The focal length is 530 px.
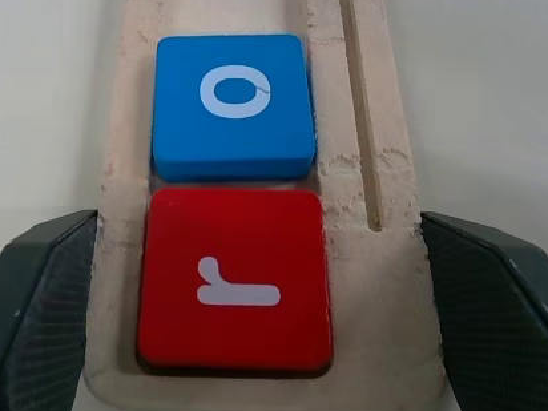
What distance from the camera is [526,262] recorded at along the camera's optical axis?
0.251 ft

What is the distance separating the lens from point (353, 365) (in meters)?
0.09

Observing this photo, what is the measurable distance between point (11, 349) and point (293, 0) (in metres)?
0.10

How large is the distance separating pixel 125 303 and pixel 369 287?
0.140ft

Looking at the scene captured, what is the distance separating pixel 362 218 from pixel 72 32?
86 millimetres

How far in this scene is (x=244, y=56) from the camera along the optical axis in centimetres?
10.7

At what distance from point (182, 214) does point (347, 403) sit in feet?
0.14

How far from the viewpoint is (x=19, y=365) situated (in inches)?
2.36

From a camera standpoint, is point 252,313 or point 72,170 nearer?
point 252,313

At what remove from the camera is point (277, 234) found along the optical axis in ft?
0.29

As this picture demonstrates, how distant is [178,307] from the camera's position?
0.08 metres

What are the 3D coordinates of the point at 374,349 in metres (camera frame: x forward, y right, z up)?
(0.091, 0.017, -0.024)

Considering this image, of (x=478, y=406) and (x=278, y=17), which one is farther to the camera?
(x=278, y=17)

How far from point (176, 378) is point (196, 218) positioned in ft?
0.09

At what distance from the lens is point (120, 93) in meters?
0.11

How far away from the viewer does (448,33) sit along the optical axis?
0.447 feet

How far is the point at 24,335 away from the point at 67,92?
7.5 centimetres

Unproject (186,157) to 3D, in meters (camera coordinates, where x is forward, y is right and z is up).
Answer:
(0.096, -0.016, 0.009)

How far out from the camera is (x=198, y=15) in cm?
12.3

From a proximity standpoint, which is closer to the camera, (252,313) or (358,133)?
(252,313)

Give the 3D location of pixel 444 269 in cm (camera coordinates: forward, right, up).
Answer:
(9.1, 2.8, -1.1)
